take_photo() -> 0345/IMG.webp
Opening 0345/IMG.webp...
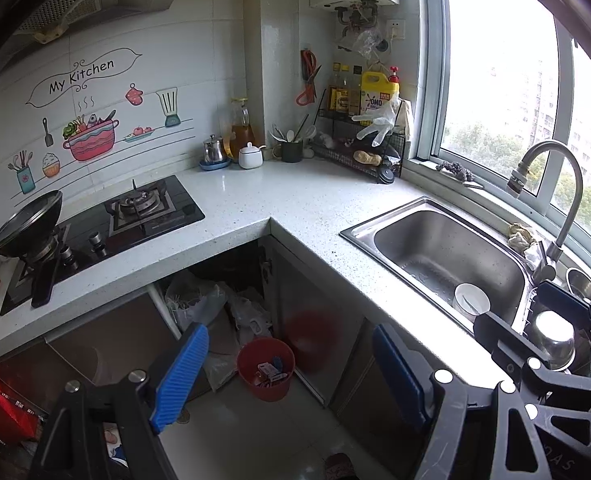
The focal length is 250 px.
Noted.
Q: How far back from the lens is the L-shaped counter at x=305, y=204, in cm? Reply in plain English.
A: The depth is 68.8 cm.
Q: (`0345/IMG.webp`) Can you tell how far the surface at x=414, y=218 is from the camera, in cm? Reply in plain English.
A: 70.4 cm or so.
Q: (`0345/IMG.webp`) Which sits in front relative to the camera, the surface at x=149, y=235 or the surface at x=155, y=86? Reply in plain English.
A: The surface at x=149, y=235 sits closer.
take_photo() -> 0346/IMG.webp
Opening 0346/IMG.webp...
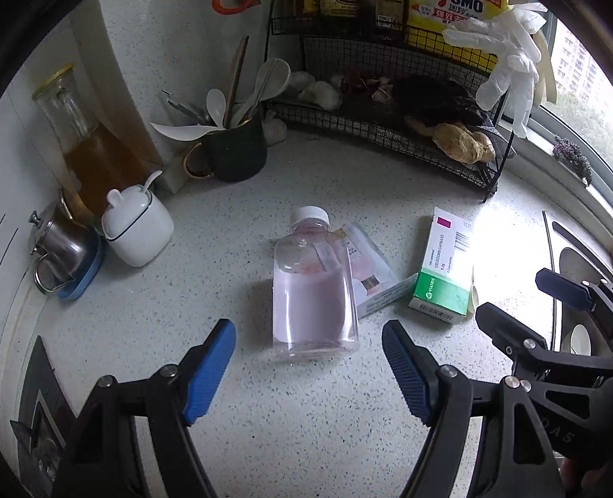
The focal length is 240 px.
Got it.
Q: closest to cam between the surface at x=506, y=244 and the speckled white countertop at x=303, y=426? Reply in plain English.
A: It looks like the speckled white countertop at x=303, y=426 is nearer.
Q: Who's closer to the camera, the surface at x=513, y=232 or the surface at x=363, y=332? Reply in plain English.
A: The nearer one is the surface at x=363, y=332.
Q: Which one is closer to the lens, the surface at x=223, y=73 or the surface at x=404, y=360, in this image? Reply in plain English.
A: The surface at x=404, y=360 is nearer.
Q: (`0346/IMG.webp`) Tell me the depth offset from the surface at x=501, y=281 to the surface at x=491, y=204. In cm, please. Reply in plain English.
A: That's about 6.6 cm.
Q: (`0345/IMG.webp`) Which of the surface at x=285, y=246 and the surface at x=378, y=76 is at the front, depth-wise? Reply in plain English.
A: The surface at x=285, y=246 is in front.
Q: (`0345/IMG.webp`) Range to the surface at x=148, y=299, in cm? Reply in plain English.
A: Roughly 54.8 cm from the viewpoint.
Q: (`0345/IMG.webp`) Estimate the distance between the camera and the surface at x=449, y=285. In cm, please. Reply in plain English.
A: 70.1 cm, roughly.
